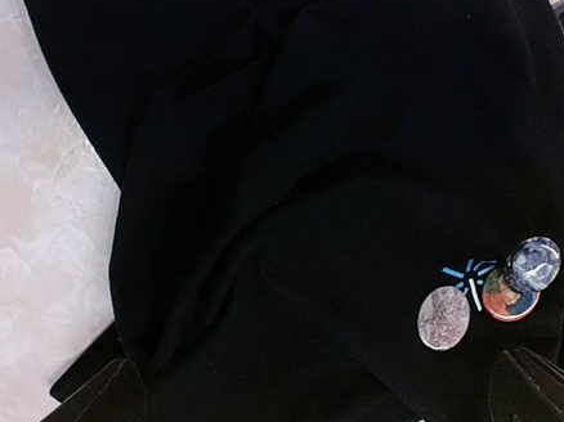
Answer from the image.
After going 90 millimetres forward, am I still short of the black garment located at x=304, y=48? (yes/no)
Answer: yes
